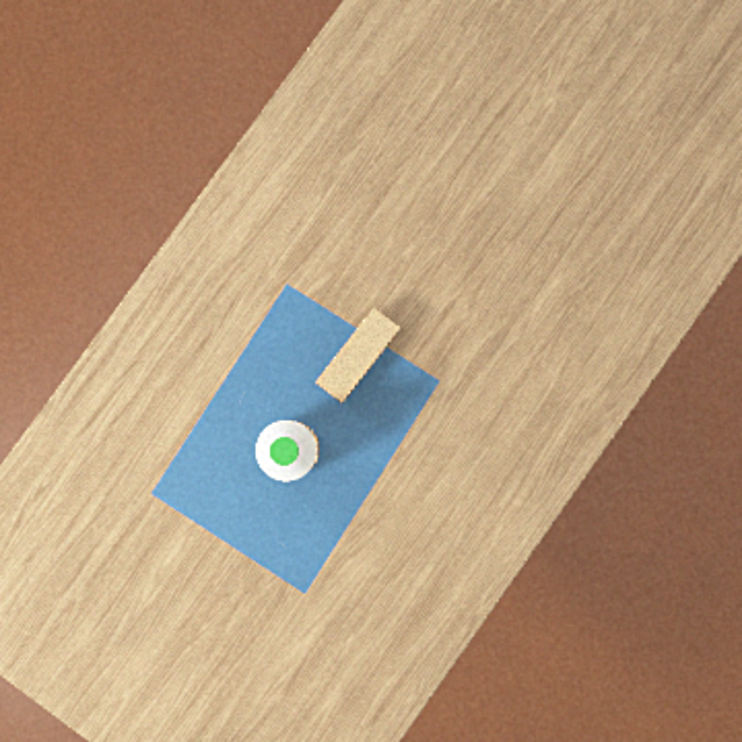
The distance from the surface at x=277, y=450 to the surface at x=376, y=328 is 20.0 centimeters.
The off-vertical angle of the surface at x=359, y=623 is 90°.
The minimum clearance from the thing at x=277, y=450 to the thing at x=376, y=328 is 4.6 centimeters.
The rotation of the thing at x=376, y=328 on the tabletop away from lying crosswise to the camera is 52°.
